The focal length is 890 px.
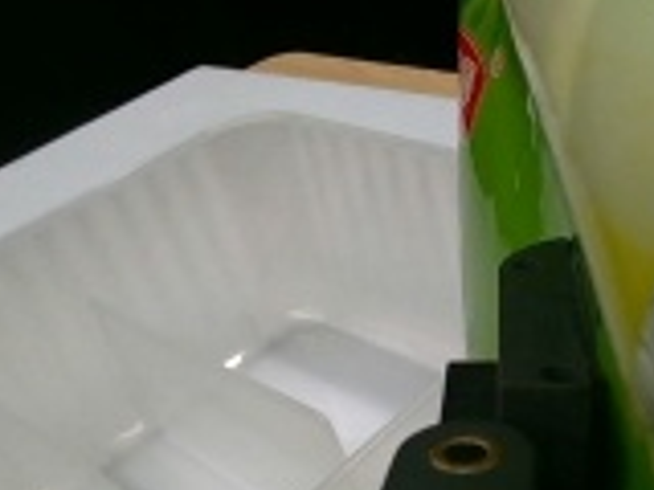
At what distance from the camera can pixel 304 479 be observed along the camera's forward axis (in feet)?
0.93

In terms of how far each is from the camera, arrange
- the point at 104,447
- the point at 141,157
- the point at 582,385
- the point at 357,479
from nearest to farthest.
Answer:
the point at 582,385 → the point at 357,479 → the point at 104,447 → the point at 141,157

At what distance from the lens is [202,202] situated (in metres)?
0.35

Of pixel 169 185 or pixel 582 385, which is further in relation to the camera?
pixel 169 185

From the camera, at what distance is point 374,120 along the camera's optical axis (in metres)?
0.54

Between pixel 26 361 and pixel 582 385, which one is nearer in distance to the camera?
pixel 582 385

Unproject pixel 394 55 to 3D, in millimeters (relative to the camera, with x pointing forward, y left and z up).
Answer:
(1630, -127, 343)

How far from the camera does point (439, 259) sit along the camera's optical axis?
1.039 feet

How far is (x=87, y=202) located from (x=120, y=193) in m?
0.01

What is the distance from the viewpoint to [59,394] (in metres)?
0.32

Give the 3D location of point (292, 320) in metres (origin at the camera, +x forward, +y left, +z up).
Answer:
(0.383, 0.013, -0.032)

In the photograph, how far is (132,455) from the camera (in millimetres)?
342

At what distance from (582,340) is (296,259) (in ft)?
0.96

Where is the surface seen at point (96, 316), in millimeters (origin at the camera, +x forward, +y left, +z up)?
(327, 76, -25)

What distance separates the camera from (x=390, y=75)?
620 millimetres

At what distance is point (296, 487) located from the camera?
0.29 metres

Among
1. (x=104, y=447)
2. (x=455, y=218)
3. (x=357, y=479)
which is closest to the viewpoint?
(x=357, y=479)

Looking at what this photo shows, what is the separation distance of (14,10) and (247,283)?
0.98m

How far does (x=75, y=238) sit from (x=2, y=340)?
40mm

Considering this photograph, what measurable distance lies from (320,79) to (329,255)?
288 mm

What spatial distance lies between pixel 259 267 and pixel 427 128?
0.596ft

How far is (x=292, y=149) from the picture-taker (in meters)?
0.35
